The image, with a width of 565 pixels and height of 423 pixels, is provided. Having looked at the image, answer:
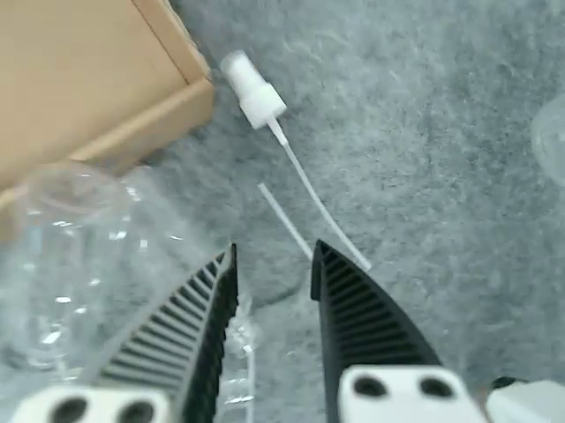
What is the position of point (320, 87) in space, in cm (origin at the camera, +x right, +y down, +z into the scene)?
(2.3, -7.7, 23.8)

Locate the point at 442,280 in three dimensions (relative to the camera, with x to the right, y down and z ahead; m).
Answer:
(0.095, 0.039, 0.236)

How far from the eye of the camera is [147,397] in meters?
0.072

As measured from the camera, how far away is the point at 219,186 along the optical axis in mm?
232

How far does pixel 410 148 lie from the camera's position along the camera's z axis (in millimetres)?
239

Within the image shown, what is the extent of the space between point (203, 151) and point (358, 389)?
0.183 m

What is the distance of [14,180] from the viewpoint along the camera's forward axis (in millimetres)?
247

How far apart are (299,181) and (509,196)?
0.126 metres

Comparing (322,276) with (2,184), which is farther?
(2,184)

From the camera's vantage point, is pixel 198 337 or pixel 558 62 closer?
pixel 198 337

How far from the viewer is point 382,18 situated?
9.54 inches

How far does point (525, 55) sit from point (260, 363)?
9.65 inches

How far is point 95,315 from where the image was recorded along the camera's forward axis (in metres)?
0.221

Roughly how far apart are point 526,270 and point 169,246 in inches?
8.28

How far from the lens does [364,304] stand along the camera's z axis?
103mm

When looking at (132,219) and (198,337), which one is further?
(132,219)

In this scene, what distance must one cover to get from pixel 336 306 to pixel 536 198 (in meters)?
0.196

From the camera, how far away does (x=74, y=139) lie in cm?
24.8

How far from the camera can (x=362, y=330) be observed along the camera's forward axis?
9.5 cm

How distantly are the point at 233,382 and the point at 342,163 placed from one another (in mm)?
141

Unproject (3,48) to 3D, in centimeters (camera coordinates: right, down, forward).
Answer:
(-17.4, -10.5, 24.8)
